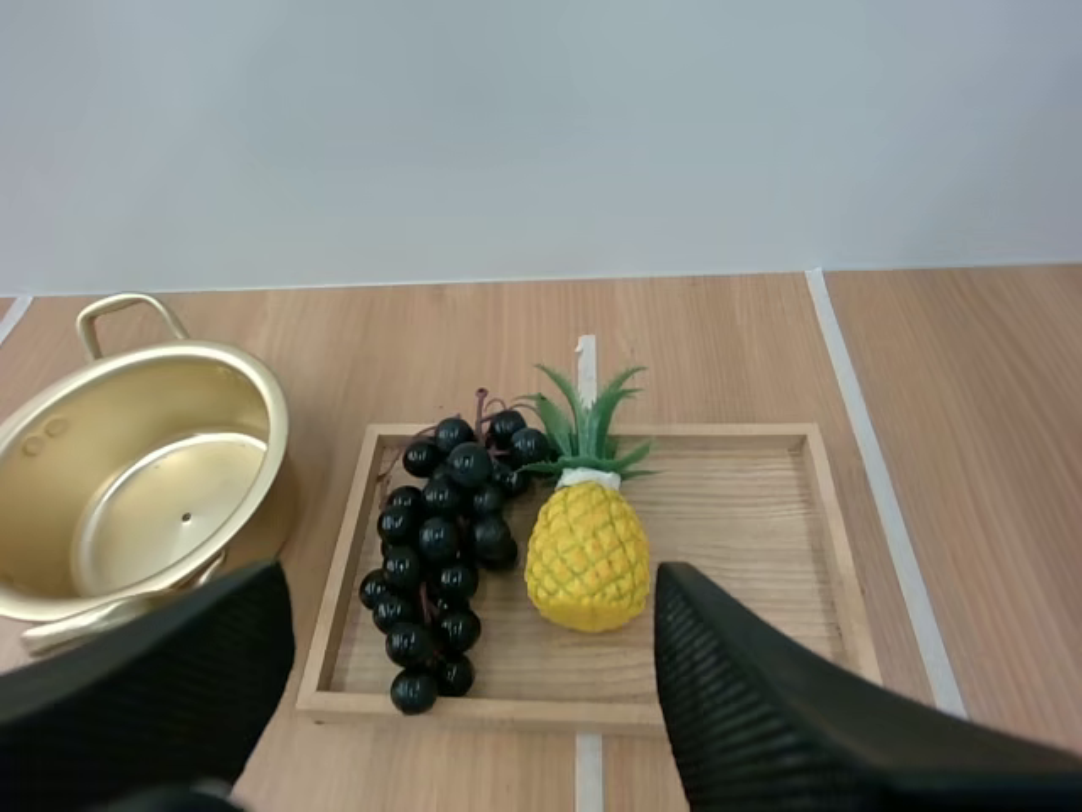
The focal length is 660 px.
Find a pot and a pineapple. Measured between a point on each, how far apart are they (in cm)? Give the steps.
Pot: pixel (147, 482), depth ≈ 39.8 cm
Pineapple: pixel (587, 557), depth ≈ 28.3 cm
Gap in the image plane ≈ 26.2 cm
Depth gap = 39.8 - 28.3 = 11.5 cm
Distance = sqrt(gap in the image plane^2 + depth gap^2) = sqrt(26.2^2 + 11.5^2) = 28.6 cm
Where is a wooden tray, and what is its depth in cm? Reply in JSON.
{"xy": [741, 506], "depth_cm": 35.6}
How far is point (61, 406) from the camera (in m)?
0.361
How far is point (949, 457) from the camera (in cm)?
37.3
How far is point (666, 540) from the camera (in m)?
0.347
